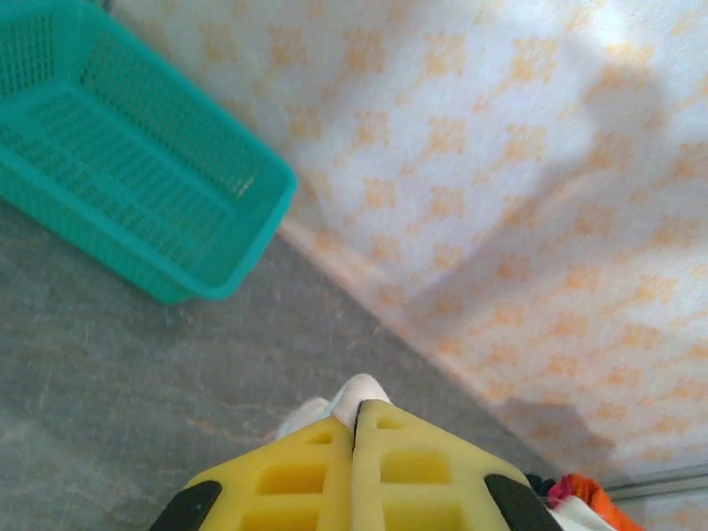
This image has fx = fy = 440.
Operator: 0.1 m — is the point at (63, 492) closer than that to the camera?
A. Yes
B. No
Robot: B. No
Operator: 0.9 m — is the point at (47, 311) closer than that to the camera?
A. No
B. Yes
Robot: B. Yes
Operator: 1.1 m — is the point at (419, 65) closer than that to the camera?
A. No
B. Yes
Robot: B. Yes
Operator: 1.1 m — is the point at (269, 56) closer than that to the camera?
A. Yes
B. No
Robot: A. Yes
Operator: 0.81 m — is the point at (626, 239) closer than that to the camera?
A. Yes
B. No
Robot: A. Yes
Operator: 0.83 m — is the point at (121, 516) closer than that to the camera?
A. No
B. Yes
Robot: B. Yes
